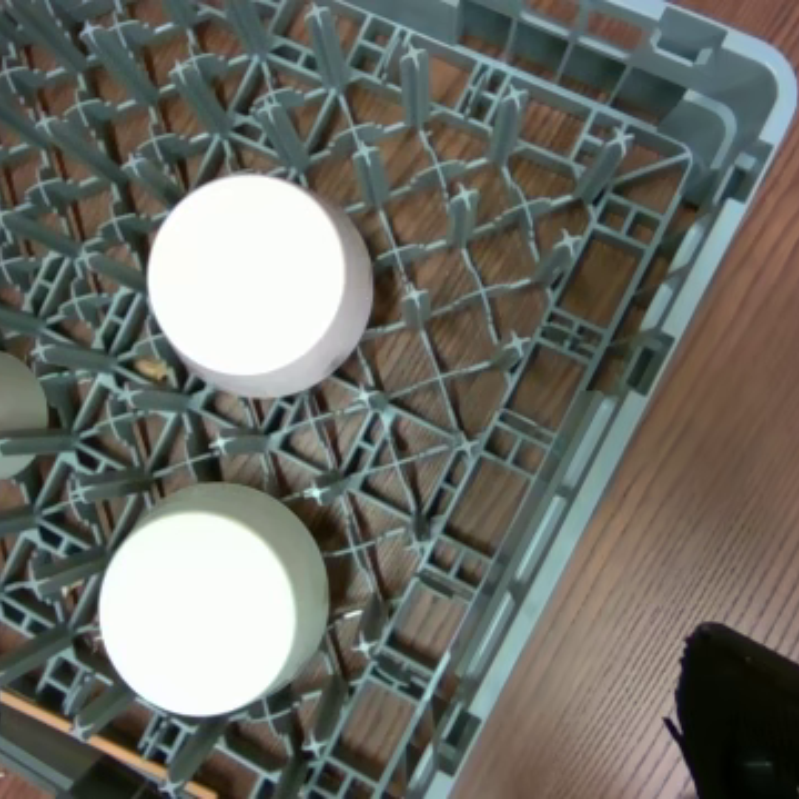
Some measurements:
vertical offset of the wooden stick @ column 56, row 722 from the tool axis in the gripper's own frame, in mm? down by 274
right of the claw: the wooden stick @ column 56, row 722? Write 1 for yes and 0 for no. 0
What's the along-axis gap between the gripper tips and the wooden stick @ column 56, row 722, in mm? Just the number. 227
